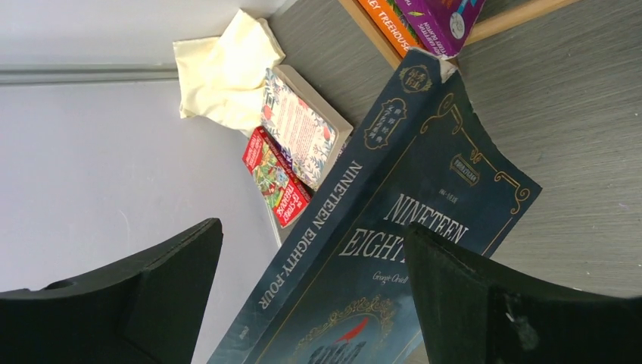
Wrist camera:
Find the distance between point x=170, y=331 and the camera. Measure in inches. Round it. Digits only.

4

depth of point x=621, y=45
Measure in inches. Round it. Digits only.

12

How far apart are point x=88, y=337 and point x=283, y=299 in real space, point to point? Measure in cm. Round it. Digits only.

7

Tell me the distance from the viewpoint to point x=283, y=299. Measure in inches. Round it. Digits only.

5

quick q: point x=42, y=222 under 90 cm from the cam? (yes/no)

Yes

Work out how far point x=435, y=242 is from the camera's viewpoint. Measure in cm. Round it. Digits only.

11

